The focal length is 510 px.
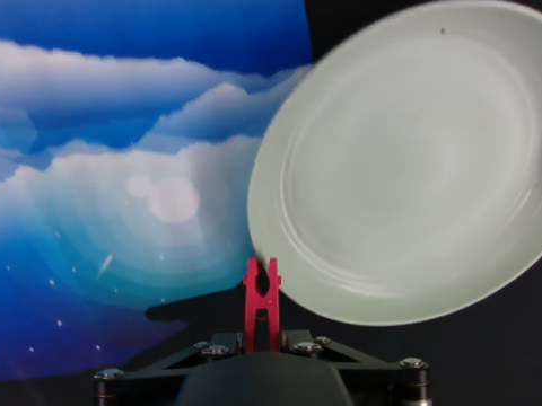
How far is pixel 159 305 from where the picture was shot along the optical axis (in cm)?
33.4

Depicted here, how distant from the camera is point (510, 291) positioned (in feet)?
1.25

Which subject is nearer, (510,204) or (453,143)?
(453,143)

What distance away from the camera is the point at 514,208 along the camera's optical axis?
0.33 m

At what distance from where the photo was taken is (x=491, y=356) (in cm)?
42.3

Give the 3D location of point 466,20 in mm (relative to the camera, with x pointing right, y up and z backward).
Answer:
(94, 87, -248)

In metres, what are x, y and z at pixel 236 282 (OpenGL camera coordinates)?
(-0.023, -0.053, -0.335)

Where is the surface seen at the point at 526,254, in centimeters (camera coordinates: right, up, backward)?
(16.3, -3.3, -32.7)

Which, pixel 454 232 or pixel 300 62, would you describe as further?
pixel 454 232

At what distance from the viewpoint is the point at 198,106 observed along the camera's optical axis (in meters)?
0.27

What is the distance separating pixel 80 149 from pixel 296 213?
12.3cm

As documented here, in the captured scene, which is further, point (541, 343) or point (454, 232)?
point (541, 343)

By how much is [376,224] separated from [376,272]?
37 mm

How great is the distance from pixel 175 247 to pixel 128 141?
0.07m

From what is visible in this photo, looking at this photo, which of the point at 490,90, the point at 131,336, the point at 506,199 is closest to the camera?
the point at 490,90

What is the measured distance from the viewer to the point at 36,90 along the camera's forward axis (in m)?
0.25

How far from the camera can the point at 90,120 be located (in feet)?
0.85

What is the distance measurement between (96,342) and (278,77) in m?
0.21

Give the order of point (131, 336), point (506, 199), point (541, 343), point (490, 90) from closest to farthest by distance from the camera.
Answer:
point (490, 90), point (506, 199), point (131, 336), point (541, 343)

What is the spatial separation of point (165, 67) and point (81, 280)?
0.475 feet

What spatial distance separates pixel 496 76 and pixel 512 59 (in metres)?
0.01

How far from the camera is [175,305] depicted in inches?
13.25

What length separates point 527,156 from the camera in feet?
1.01
